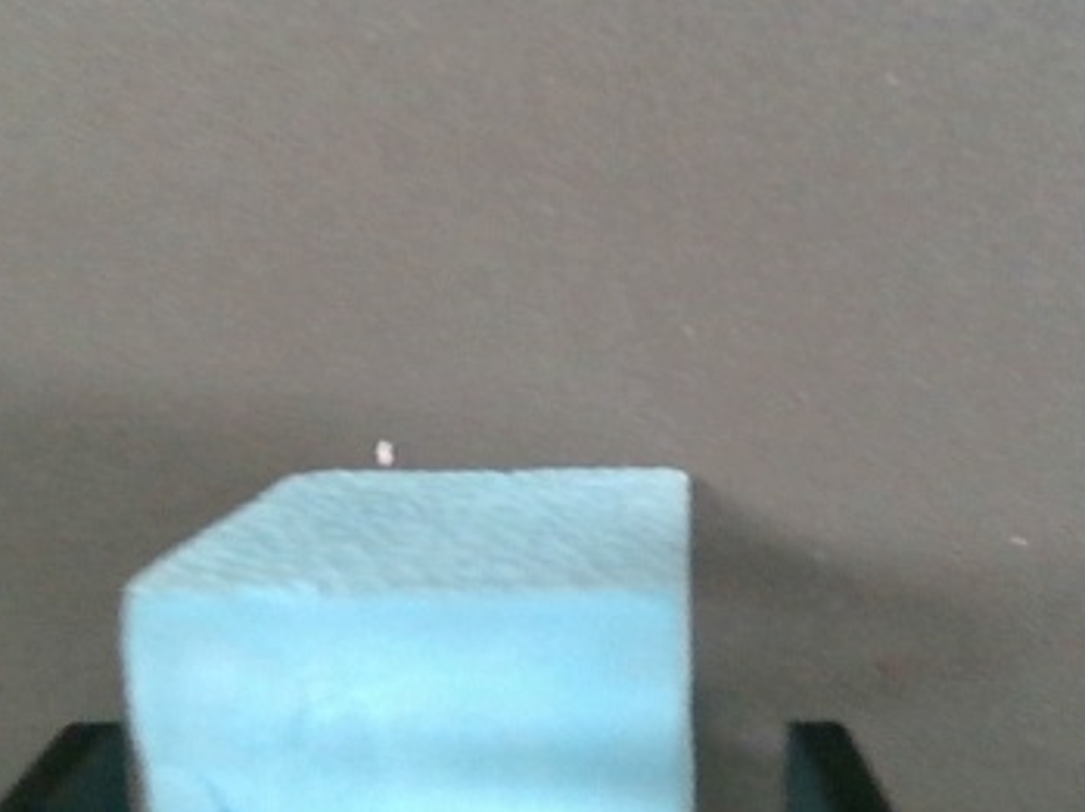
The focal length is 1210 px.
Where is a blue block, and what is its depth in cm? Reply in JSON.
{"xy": [411, 682], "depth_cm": 11.7}
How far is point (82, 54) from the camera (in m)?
0.18
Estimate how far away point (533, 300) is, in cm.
17.7
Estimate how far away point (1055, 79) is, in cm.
16.6
